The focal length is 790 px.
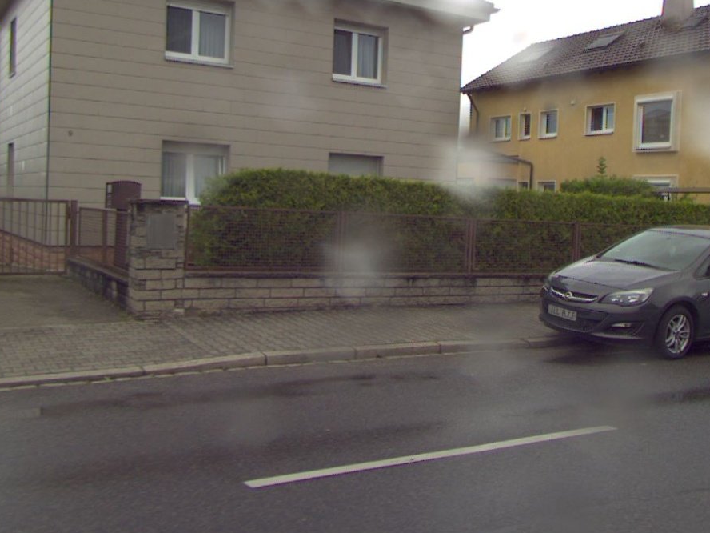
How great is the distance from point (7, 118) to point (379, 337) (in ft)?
44.2

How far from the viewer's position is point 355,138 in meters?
17.9

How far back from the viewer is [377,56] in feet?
59.9

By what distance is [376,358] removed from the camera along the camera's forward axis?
27.8 feet

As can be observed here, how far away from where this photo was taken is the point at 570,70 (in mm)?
29872

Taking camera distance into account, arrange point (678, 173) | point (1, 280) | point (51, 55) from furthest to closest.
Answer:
point (678, 173), point (51, 55), point (1, 280)

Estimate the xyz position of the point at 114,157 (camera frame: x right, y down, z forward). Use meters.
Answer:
(-4.67, -2.04, 15.13)

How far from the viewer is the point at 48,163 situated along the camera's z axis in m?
14.5

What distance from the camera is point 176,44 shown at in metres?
15.9

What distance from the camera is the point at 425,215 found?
12510 mm

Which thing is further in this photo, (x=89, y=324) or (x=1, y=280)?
(x=1, y=280)

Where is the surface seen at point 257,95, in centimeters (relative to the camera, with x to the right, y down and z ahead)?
(-209, -349, 1658)

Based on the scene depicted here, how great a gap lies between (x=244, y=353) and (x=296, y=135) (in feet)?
31.9

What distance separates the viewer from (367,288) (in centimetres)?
1135

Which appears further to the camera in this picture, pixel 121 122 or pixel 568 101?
pixel 568 101

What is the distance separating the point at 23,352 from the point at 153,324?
5.92ft

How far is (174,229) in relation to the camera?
9.79 m

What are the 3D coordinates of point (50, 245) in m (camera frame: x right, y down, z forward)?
(-5.72, -0.39, 14.72)

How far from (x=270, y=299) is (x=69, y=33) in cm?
738

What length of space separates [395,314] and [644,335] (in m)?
3.19

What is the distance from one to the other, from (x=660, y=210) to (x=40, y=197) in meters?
11.5

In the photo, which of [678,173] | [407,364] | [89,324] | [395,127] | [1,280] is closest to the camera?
[407,364]

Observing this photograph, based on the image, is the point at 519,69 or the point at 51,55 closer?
the point at 51,55
